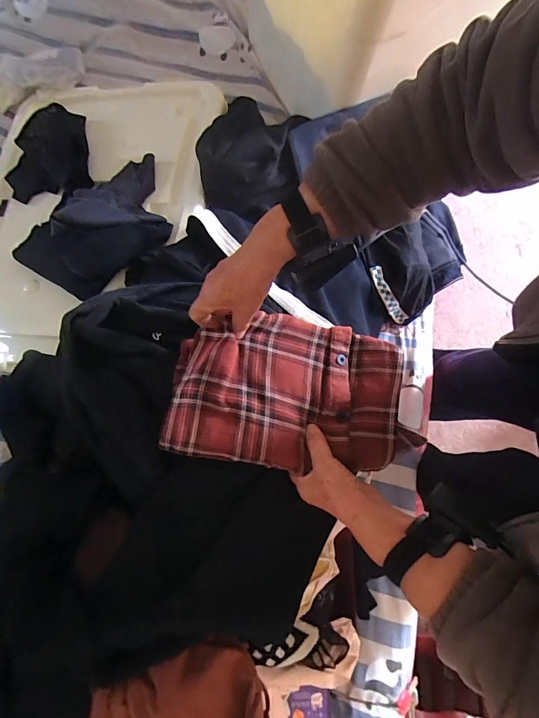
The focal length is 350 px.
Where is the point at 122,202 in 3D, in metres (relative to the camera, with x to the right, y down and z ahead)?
(-0.284, -0.301, 0.671)

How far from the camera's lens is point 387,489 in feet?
2.195

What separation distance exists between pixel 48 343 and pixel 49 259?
164 mm

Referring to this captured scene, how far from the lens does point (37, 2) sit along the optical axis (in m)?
0.896

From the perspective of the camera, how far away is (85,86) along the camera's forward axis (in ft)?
2.770

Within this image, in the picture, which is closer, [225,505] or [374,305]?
[225,505]

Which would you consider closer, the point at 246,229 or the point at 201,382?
the point at 201,382

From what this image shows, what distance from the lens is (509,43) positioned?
0.223 metres

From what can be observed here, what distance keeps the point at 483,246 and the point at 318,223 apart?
1300mm

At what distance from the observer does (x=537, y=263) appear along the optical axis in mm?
1335

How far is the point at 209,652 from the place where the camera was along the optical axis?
0.392 metres

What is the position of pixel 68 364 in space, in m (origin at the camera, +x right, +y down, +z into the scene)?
(-0.268, 0.007, 0.460)

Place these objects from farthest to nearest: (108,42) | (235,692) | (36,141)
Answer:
(108,42), (36,141), (235,692)

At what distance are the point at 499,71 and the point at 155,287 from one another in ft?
1.427

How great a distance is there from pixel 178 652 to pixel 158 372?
33.6cm

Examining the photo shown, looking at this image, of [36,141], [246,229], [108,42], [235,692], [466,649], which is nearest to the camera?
[466,649]

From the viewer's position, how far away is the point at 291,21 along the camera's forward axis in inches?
27.59

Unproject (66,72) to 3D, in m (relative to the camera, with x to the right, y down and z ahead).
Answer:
(-0.477, -0.673, 0.820)

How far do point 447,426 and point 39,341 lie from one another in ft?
3.855

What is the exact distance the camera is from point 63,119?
2.437ft

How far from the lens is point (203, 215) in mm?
603

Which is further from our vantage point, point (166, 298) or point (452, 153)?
point (166, 298)

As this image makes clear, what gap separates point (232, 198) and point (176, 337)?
34.9cm
